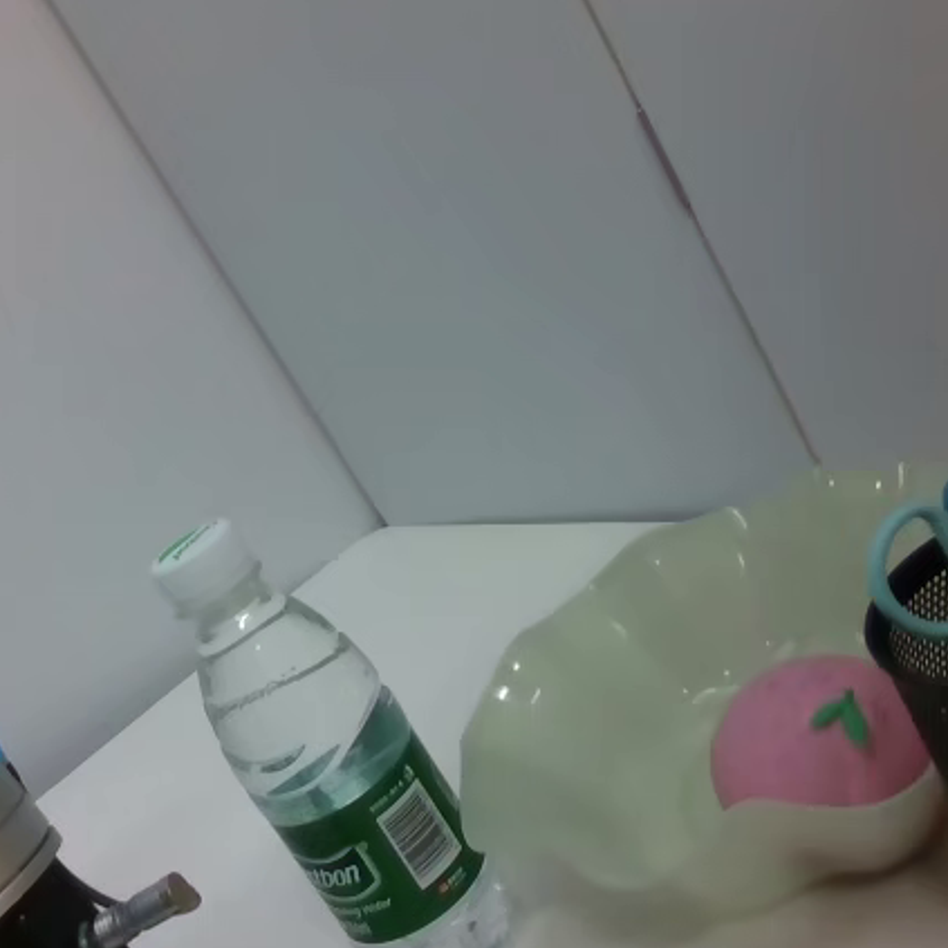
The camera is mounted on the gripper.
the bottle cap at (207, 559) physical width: 30 millimeters
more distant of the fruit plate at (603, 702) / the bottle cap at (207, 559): the fruit plate
